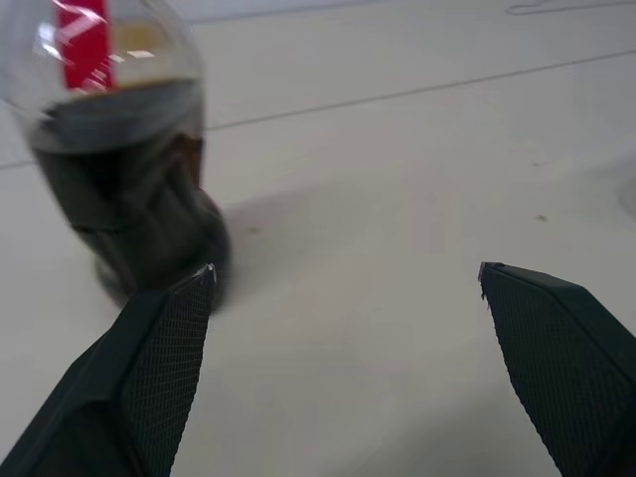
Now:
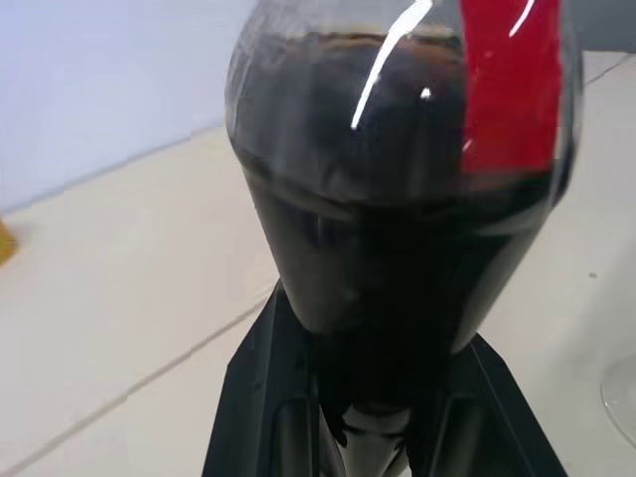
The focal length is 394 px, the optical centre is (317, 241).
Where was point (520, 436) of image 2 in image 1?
on the gripper
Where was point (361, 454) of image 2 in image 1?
moved
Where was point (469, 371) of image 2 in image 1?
on the gripper
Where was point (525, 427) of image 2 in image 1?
on the gripper
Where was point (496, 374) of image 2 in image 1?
on the gripper
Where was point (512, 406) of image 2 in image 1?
on the gripper
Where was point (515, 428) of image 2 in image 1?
on the gripper
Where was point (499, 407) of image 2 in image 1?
on the gripper
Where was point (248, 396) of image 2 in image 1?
on the gripper
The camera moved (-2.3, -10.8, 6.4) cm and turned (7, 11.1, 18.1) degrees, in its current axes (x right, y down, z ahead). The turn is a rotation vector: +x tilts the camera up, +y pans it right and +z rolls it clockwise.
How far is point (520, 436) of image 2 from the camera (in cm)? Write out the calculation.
Same point in image 1: it moves with the camera, so can't triangulate
Depth by eye ≈ 5.8 cm
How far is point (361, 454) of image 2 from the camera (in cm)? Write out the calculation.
Same point in image 1: it moved, so can't triangulate
Depth by eye ≈ 7.5 cm
